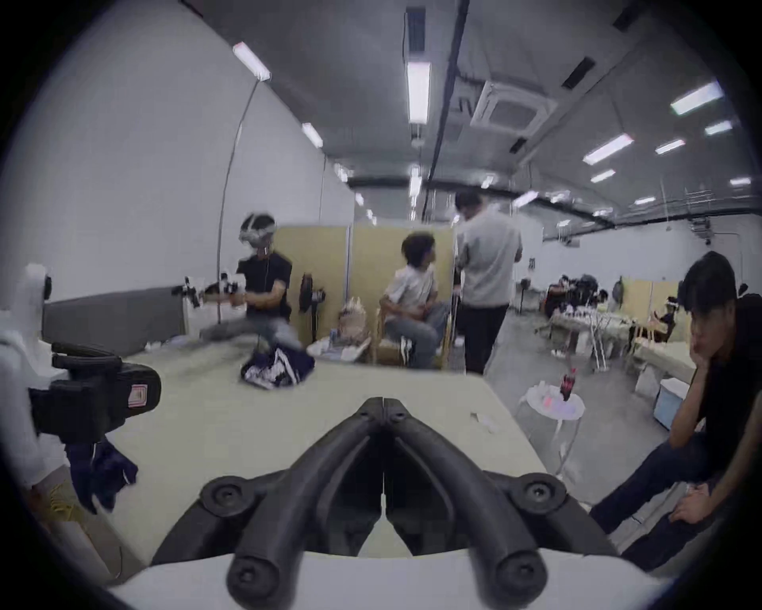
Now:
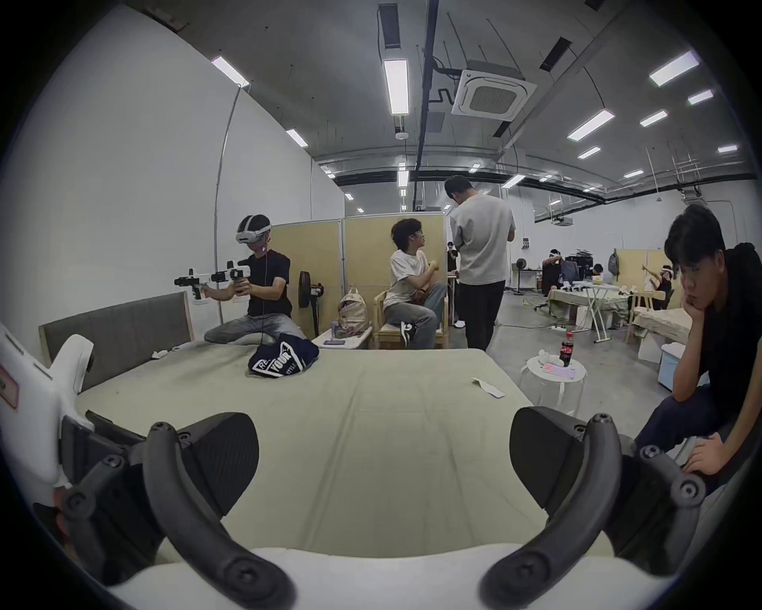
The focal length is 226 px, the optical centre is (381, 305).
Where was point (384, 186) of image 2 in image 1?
[396, 192]
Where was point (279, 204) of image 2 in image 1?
[288, 201]
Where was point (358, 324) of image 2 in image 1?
[357, 333]
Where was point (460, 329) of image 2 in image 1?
[459, 349]
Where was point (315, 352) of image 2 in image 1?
[310, 364]
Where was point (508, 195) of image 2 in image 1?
[518, 212]
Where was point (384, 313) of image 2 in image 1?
[385, 325]
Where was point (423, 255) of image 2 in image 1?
[430, 273]
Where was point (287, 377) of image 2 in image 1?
[280, 390]
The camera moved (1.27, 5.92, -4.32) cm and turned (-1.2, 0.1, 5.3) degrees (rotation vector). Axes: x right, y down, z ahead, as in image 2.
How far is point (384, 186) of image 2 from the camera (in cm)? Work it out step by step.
Same point in image 1: (396, 192)
Lens distortion: too large to triangulate
Estimated depth ≈ 642.6 cm
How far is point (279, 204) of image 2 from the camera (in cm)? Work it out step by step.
Same point in image 1: (288, 201)
Lens distortion: too large to triangulate
Estimated depth ≈ 269.7 cm
